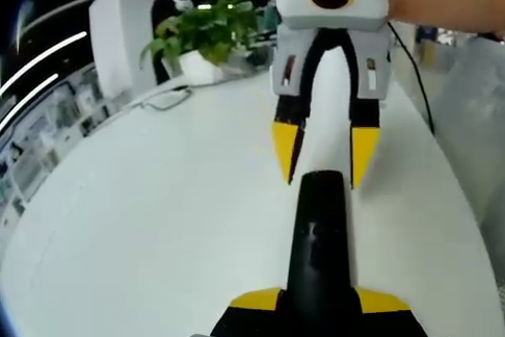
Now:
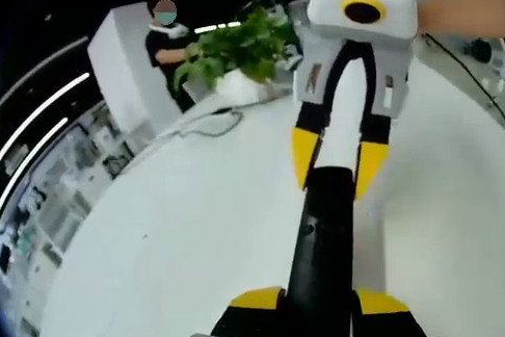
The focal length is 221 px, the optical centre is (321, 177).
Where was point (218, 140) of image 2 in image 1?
[167, 114]
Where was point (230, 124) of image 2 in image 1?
[177, 100]
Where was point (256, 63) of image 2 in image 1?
[212, 46]
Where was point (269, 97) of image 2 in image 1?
[223, 79]
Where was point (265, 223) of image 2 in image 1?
[150, 184]
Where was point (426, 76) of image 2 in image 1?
hidden
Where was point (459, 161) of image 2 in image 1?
[344, 153]
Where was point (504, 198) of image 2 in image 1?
[378, 200]
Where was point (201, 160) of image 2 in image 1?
[141, 129]
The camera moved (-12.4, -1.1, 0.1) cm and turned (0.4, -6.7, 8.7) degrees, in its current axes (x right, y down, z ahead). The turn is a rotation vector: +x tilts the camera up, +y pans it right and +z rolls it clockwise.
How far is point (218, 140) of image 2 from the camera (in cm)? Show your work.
Same point in image 1: (167, 114)
Lens distortion: too large to triangulate
Estimated depth ≈ 48.6 cm
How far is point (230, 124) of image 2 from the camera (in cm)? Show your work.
Same point in image 1: (177, 100)
Lens distortion: too large to triangulate
Estimated depth ≈ 56.1 cm
